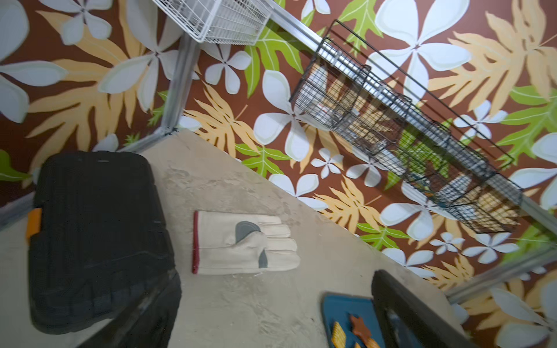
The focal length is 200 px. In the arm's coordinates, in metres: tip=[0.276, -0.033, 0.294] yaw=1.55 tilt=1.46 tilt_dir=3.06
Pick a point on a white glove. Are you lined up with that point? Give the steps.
White glove: pixel (240, 243)
Going straight down, the gripper lands: below the image
Gap right in the image: about 0.069 m
Gap up in the image: about 0.214 m
Image right, in the arm's axes = (cos(yaw), sin(yaw)) = (cos(1.55), sin(1.55)) = (0.021, 1.000)
Image up, in the arm's axes = (-sin(yaw), cos(yaw)) = (-1.000, 0.021)
Move = gap right * image right + gap up * image up = 0.069 * (0.021, 1.000) + 0.214 * (-1.000, 0.021) = (-0.213, 0.073) m
Goal = tip + move = (0.276, -0.033) + (-0.213, 0.073) = (0.063, 0.040) m
Length of the move = sqrt((-0.213)^2 + 0.073^2) = 0.225 m
Lined up (within 0.02 m)? 0.225 >= 0.02, so no
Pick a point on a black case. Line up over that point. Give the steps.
Black case: pixel (101, 253)
Going straight down, the gripper lands: below the image
Gap right in the image: about -0.125 m
Gap up in the image: about 0.096 m
Image right, in the arm's axes = (cos(yaw), sin(yaw)) = (cos(1.55), sin(1.55)) = (0.021, 1.000)
Image up, in the arm's axes = (-sin(yaw), cos(yaw)) = (-1.000, 0.021)
Move = gap right * image right + gap up * image up = -0.125 * (0.021, 1.000) + 0.096 * (-1.000, 0.021) = (-0.099, -0.123) m
Goal = tip + move = (0.276, -0.033) + (-0.099, -0.123) = (0.177, -0.156) m
Length of the move = sqrt((-0.099)^2 + (-0.123)^2) = 0.158 m
Lined up already (within 0.02 m)? 0.158 >= 0.02, so no
